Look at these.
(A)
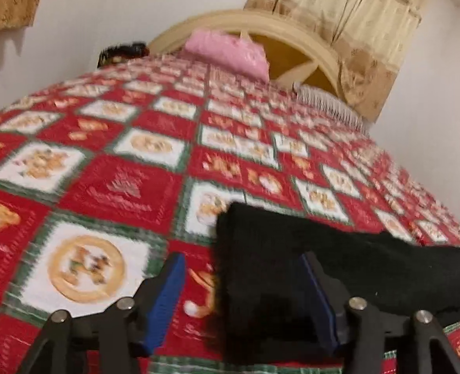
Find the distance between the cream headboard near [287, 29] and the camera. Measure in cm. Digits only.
150.3
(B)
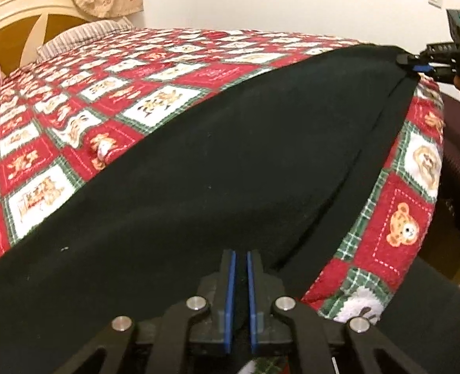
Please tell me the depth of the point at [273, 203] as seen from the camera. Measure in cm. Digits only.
14.0
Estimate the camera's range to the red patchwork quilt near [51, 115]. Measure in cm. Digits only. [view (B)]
30.1
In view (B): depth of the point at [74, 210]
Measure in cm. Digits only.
14.1
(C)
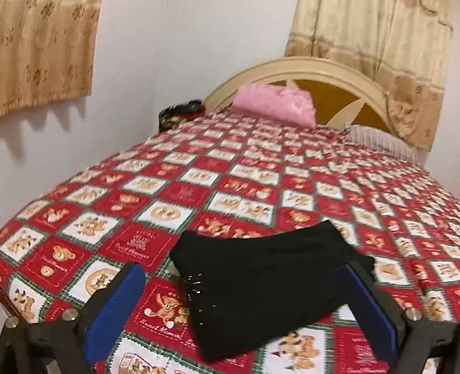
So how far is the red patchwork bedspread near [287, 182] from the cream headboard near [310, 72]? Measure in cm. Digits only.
142.3
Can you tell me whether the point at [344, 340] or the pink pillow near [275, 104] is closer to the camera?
point at [344, 340]
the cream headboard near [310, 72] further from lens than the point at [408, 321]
Yep
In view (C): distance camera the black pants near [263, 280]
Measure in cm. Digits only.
28.0
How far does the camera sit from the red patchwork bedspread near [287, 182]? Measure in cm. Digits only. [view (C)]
62.9
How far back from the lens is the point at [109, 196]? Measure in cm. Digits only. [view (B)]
14.7
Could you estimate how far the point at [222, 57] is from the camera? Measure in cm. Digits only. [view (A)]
126.5
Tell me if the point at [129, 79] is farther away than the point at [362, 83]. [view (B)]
Yep
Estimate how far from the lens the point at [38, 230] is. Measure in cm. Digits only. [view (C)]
30.9
